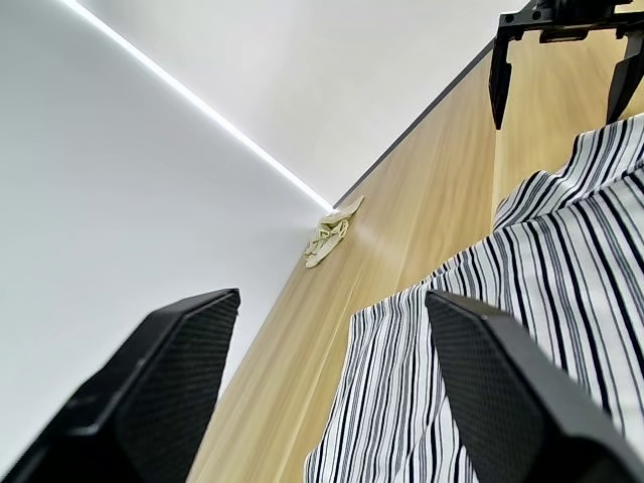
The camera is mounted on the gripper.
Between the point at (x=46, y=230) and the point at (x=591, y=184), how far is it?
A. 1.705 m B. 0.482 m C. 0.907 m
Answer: C
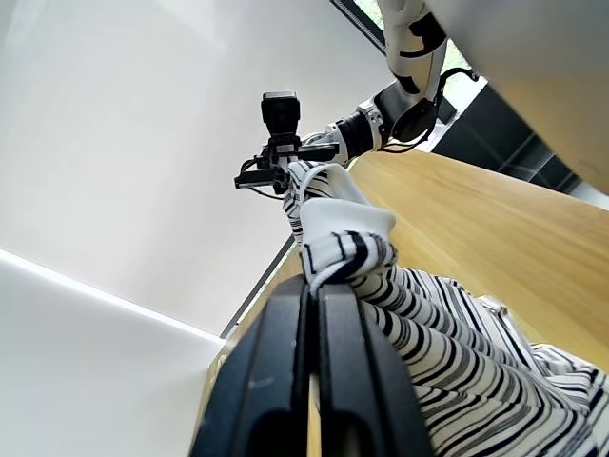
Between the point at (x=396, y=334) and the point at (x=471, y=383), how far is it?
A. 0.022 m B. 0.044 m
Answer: B
